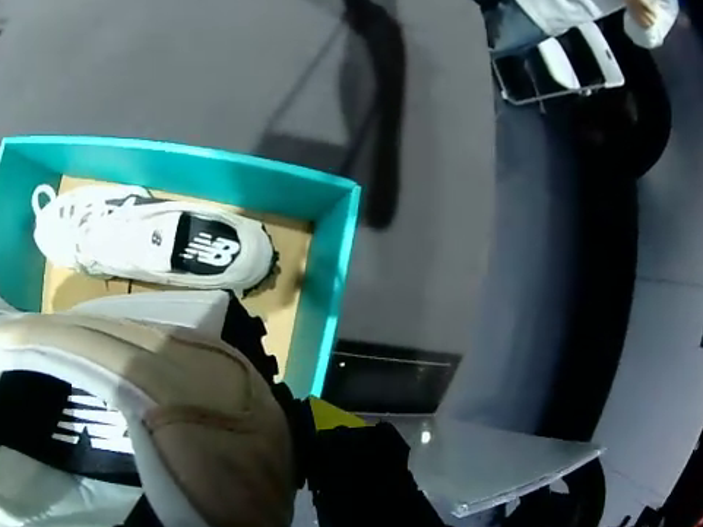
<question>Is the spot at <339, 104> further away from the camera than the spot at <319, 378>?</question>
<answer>yes</answer>
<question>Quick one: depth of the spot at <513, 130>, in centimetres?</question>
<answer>About 150.2 cm from the camera.</answer>
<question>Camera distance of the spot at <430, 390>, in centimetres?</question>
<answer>It's about 44.4 cm away.</answer>
